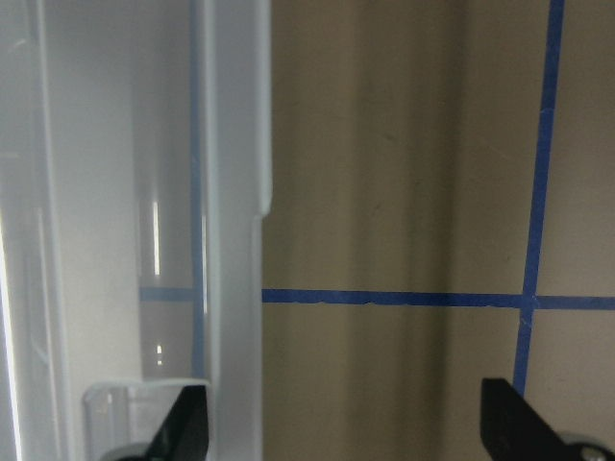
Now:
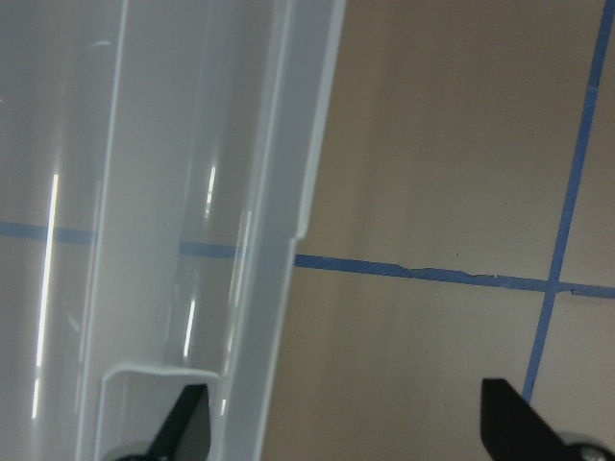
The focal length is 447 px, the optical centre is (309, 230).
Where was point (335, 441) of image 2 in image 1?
out of view
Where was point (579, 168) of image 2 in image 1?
out of view
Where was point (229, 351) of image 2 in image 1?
hidden
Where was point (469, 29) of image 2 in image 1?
out of view
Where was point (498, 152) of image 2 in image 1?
out of view
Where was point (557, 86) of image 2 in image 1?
out of view
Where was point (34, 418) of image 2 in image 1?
out of view
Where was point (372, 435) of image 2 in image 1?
out of view
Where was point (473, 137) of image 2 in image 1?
out of view
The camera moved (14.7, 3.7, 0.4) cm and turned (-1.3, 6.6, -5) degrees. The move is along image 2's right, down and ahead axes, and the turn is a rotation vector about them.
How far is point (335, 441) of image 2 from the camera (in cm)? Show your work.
Match in image 1: out of view, so can't triangulate
Depth by eye ≈ 37.4 cm
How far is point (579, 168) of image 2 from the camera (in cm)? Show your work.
Match in image 1: out of view, so can't triangulate
Depth by eye ≈ 35.9 cm
